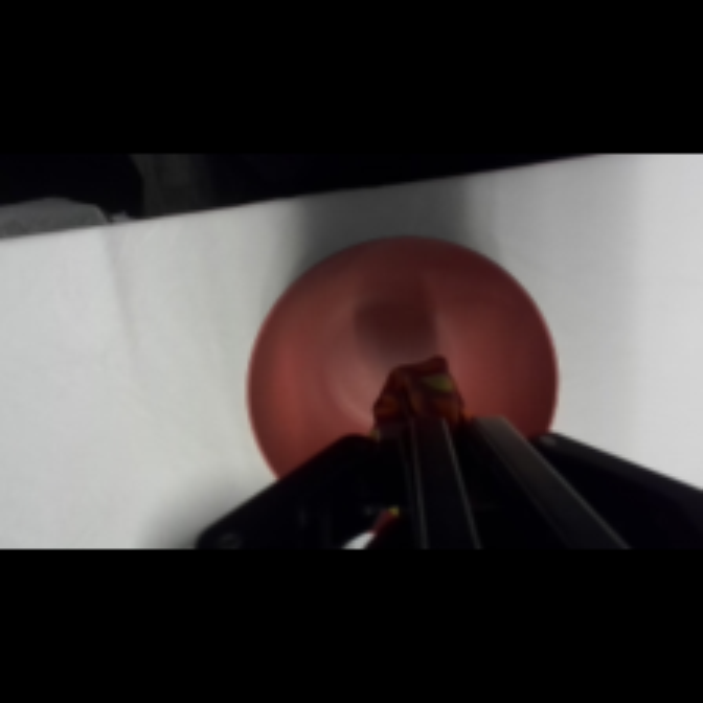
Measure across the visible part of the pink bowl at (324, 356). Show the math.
Actual span ≈ 16.5 cm
Opposite edges: (253, 371), (544, 324)
Apparent span = √((544 - 253)² + (371 - 324)²) = 295 px
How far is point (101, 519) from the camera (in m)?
0.29
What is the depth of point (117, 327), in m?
0.27
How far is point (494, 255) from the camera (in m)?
0.26
